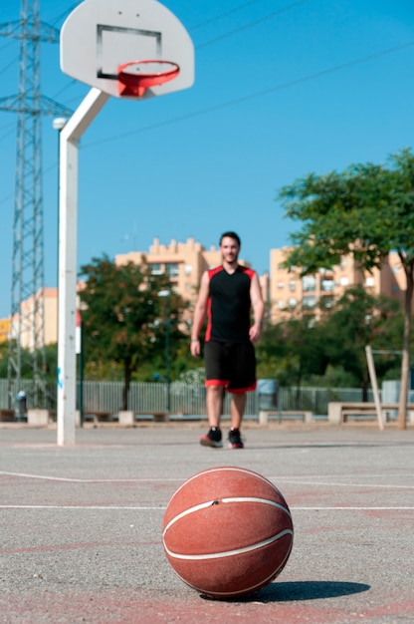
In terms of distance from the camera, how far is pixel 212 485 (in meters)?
4.02

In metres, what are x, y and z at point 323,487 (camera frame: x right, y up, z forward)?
(0.83, -1.25, 7.97)

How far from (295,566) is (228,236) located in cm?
762

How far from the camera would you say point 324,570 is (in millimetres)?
4461

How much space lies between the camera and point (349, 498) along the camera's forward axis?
7.22m

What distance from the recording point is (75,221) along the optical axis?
44.7 ft

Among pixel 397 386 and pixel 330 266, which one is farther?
pixel 397 386

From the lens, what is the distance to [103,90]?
13289 mm

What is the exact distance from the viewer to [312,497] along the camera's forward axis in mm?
7258

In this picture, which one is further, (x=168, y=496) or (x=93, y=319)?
(x=93, y=319)

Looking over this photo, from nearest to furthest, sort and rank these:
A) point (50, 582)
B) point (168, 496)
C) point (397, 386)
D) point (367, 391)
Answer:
point (50, 582) → point (168, 496) → point (397, 386) → point (367, 391)

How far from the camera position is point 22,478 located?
8594mm

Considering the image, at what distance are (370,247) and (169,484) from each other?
20.6 metres

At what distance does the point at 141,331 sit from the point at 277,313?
20604mm

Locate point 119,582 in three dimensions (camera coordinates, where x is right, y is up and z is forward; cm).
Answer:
(-32, -100, 414)

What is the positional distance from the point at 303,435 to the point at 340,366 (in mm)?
51579

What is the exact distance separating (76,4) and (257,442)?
22.2 ft

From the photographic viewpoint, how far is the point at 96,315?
56.9m

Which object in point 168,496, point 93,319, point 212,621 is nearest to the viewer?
point 212,621

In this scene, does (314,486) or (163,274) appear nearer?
(314,486)

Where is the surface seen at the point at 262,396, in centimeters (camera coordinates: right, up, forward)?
(278, -423, 5638)

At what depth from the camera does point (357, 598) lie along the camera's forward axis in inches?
152

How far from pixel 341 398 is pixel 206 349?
55689mm
